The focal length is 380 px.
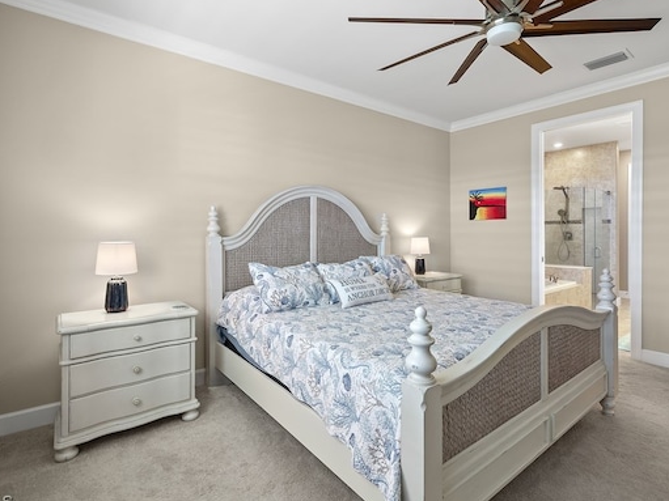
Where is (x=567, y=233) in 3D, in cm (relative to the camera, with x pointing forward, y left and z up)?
(645, -406, 30)

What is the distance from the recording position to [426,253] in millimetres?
4159

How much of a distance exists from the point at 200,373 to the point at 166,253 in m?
0.97

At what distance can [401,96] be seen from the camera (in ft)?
12.8

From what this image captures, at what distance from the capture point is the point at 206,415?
98.2 inches

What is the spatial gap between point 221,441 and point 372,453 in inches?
45.3

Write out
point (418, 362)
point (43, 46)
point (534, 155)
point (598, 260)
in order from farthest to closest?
point (598, 260)
point (534, 155)
point (43, 46)
point (418, 362)

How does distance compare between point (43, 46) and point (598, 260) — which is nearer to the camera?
point (43, 46)

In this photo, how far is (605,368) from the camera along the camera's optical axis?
7.87 ft

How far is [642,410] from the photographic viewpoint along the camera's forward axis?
2505 mm

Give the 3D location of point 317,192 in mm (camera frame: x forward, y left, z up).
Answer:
(3496, 156, 543)

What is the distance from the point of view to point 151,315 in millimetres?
2306

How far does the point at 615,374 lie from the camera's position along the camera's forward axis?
2423 mm

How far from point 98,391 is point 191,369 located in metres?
0.50

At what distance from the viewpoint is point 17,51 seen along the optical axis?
226 centimetres

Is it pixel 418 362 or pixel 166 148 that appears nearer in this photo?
pixel 418 362

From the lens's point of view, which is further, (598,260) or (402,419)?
(598,260)

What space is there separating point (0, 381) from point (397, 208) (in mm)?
3591

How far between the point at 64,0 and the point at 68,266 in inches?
65.6

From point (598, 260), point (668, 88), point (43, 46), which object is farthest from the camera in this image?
point (598, 260)

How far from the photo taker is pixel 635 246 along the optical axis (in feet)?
11.3

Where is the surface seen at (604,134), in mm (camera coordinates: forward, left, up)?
(5348, -3936, 1705)

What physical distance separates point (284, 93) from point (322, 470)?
9.67ft
